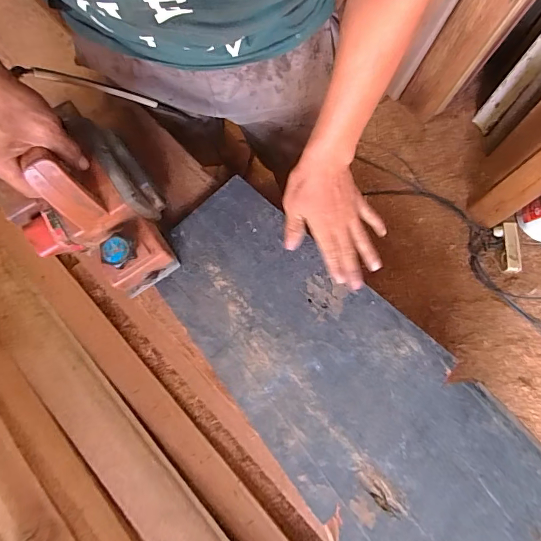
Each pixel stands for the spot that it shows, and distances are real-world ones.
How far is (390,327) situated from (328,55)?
0.416 m

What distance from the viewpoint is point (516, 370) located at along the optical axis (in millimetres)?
1203

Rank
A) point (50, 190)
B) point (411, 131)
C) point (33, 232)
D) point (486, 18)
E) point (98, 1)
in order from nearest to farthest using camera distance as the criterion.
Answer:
1. point (98, 1)
2. point (50, 190)
3. point (33, 232)
4. point (486, 18)
5. point (411, 131)

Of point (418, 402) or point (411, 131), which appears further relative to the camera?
point (411, 131)

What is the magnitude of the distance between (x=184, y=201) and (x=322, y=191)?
0.220 metres

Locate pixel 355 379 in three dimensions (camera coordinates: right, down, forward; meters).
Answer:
(0.116, 0.135, 0.556)

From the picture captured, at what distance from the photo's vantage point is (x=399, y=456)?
1.787 ft

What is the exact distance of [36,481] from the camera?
62.3 cm

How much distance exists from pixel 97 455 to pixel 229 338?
279 millimetres

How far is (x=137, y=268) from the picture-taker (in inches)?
21.02

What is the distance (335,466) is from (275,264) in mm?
261

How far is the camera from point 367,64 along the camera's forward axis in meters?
0.390

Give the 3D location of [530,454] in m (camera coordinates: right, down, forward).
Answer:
(0.343, 0.232, 0.543)

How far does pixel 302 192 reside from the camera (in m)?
0.511

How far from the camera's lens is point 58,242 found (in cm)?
48.8

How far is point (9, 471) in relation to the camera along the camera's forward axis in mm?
608

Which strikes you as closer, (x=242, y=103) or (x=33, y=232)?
(x=33, y=232)

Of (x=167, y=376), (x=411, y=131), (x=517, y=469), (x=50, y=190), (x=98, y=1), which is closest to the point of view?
(x=98, y=1)

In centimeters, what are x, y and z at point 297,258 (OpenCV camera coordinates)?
(4.2, -2.3, 57.2)

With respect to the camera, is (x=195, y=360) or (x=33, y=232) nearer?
(x=33, y=232)

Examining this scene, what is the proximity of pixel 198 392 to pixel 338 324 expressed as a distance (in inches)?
10.55

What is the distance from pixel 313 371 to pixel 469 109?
4.170 feet

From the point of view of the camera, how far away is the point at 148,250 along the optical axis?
526 millimetres
